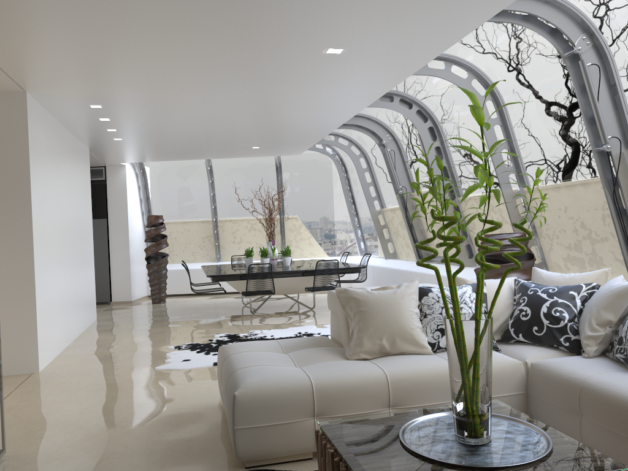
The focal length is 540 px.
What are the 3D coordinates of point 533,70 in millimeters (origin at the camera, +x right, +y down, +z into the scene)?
(2237, -1680, 5550)

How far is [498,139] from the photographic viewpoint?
656 cm

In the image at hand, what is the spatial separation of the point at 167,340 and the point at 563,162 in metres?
5.19

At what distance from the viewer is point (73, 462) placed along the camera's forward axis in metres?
3.28

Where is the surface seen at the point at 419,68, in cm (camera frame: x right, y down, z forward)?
(104, -165, 537)

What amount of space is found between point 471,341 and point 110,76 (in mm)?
4414

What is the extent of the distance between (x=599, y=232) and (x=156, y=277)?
27.3ft

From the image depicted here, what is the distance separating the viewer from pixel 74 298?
7550mm

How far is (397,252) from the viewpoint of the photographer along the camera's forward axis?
1081 cm

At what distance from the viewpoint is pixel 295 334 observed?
7060mm

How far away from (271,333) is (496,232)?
3.25 meters

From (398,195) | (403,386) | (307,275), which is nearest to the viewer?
(403,386)

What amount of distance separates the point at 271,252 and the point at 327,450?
24.5ft

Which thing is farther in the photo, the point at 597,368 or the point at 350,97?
the point at 350,97

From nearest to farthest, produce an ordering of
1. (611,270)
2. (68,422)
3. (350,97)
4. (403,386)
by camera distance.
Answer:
(403,386) → (68,422) → (611,270) → (350,97)

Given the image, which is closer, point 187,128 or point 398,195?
point 187,128

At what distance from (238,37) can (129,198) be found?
7.96 m

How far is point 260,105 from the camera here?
6.62 metres

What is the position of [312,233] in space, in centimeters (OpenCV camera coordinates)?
(-4, -4, 1273)

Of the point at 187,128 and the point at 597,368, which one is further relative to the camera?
the point at 187,128

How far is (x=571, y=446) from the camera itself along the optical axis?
2.18 meters

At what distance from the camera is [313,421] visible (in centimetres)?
311

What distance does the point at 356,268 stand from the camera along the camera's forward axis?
8521 millimetres
